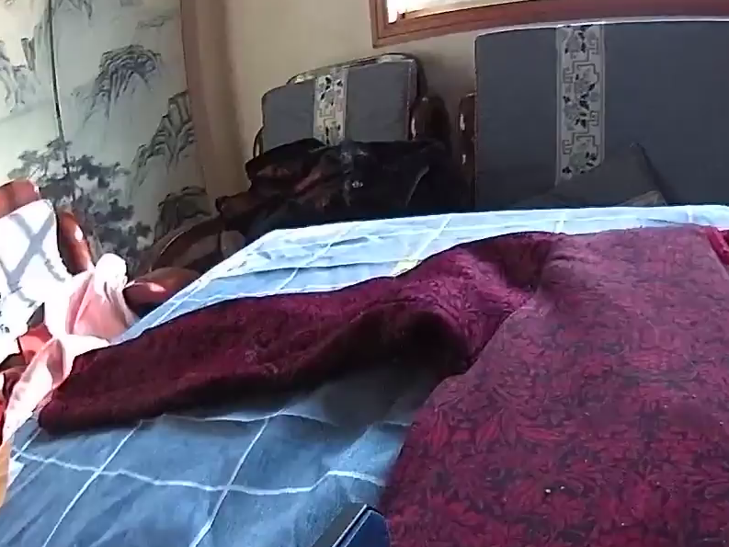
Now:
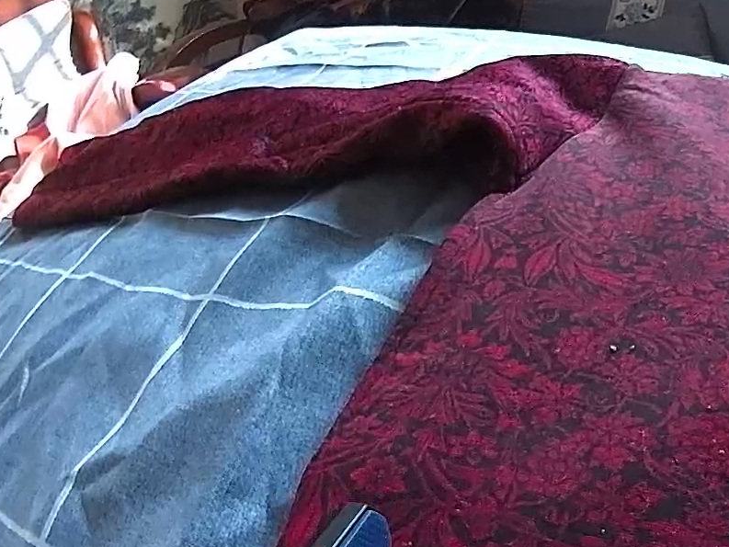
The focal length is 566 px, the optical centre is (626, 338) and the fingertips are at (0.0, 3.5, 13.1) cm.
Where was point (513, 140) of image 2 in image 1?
[458, 329]
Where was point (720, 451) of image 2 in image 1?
out of view
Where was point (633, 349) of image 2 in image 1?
[563, 490]
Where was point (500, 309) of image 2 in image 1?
[458, 474]
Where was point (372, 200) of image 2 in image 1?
[353, 394]
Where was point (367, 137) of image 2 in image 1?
[338, 341]
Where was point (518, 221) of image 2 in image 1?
[468, 400]
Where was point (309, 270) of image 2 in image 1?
[308, 460]
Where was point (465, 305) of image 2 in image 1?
[431, 475]
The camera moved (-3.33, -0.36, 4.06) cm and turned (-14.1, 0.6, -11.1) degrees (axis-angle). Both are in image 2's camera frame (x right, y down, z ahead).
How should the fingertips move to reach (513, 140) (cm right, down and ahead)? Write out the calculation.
In image 1: (458, 329)
Lens distortion: small
Without the rotation = (458, 329) rotated by (14.1, -0.6, 11.1) degrees = (463, 152)
Disparity in x = 463 - 513 = -50 px
Pixels from centre = 463 - 626 = -163 px
Depth = (focal length * move right - pixels from centre * move ahead) / disparity = (566 * (-3.33) - (-163) * 4.06) / (-50) = (-1884.78 - (-661.78)) / (-50) = -1223 / (-50) = 24.5 cm
Right of the camera: about -5.2 cm
Down from the camera: about -9.1 cm
From the fingertips = (right, down, depth) - fingertips = (-5.2, -9.1, 24.5) - (0.0, 3.5, 13.1) = (-5.2, -12.6, 11.4) cm
Between the fingers? no
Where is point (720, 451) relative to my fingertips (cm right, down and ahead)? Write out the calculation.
In image 1: out of view, so can't triangulate
Estimated depth: about 14.5 cm
Right of the camera = (x - centre x) * depth / focal length = (720 - 626) * 14.5 / 566 = 2.4 cm
Down from the camera = (y - centre y) * depth / focal length = (451 - 338) * 14.5 / 566 = 2.9 cm
From the fingertips = (right, down, depth) - fingertips = (2.4, 2.9, 14.5) - (0.0, 3.5, 13.1) = (2.4, -0.6, 1.4) cm
Between the fingers? no
